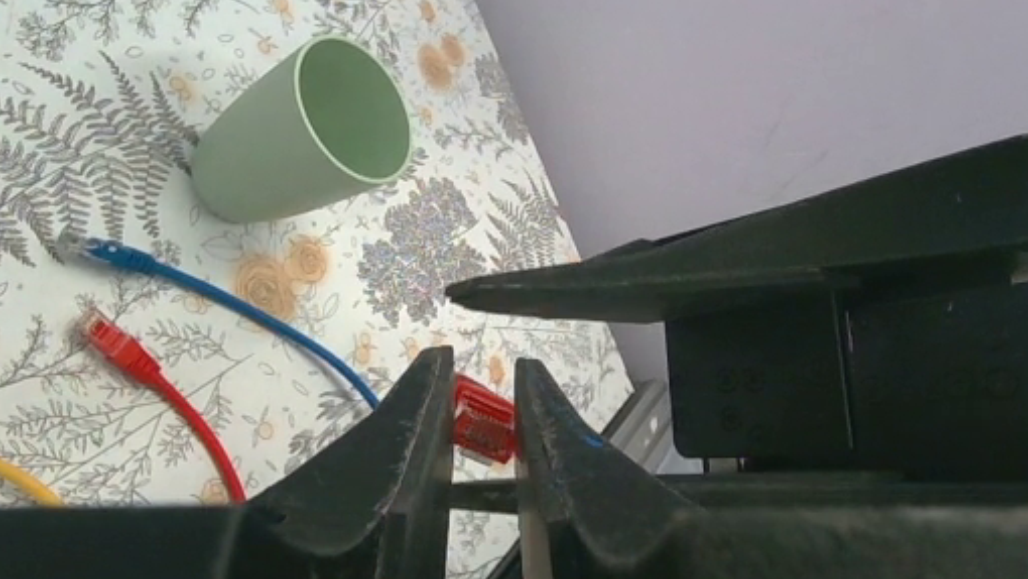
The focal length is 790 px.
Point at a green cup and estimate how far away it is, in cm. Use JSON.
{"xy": [337, 130], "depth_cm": 43.0}
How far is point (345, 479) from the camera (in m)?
0.087
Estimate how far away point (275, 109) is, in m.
0.366
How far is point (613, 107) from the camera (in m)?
0.748
